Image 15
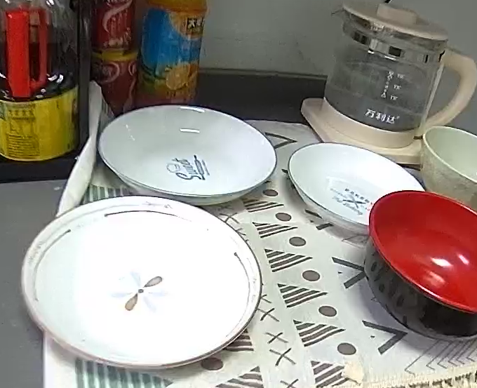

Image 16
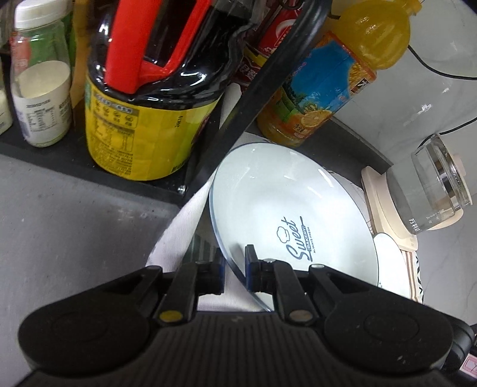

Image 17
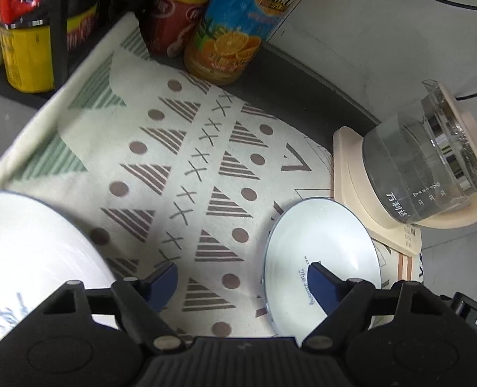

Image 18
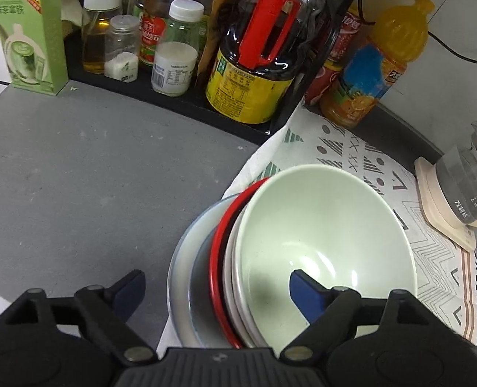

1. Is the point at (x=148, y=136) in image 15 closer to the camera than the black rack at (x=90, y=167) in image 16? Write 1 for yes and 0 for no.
0
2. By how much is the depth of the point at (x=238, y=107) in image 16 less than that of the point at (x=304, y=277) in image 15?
382 mm
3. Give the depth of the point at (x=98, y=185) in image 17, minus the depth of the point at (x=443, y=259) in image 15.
-298 mm
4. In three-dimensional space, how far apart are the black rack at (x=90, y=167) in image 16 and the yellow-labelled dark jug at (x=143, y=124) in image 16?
72 mm
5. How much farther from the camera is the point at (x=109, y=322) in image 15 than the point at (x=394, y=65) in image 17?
98 mm
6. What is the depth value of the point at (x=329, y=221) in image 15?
546 mm
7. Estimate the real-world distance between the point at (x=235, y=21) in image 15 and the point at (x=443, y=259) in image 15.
443 mm
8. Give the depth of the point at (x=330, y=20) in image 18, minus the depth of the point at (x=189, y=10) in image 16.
154 mm
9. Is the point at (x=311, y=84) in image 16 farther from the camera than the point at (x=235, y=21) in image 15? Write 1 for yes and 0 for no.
0
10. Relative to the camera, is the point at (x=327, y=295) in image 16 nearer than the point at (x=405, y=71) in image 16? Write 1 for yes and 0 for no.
1
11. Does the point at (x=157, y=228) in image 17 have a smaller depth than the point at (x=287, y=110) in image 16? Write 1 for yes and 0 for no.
1
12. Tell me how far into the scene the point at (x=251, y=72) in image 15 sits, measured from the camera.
778 mm
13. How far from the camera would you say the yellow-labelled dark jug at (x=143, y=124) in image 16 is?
109 mm
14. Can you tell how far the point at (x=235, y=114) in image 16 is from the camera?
103 mm
